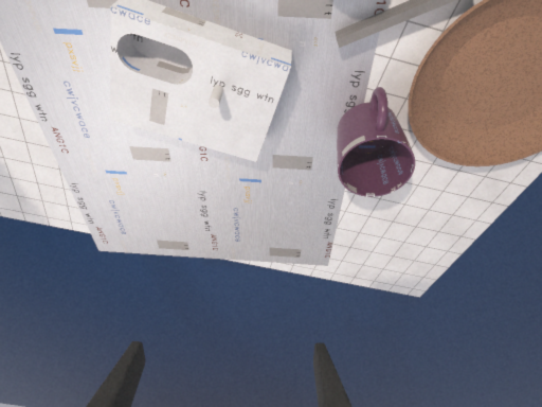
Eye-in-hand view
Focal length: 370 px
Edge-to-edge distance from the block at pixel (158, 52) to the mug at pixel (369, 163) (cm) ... 8.4 centimetres
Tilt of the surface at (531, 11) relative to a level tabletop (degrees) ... 23 degrees
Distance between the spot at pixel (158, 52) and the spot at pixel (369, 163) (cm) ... 29.2 centimetres
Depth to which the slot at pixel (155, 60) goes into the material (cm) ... 4.2 centimetres
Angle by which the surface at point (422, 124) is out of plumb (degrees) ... 55 degrees
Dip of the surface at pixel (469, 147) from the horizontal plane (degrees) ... 30 degrees
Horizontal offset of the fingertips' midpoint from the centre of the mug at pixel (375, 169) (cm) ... 17.1 centimetres
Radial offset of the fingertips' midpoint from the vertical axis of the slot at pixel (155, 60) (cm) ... 12.6 centimetres
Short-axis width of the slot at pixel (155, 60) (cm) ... 4.1 centimetres
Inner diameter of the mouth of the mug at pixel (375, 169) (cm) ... 8.1 centimetres
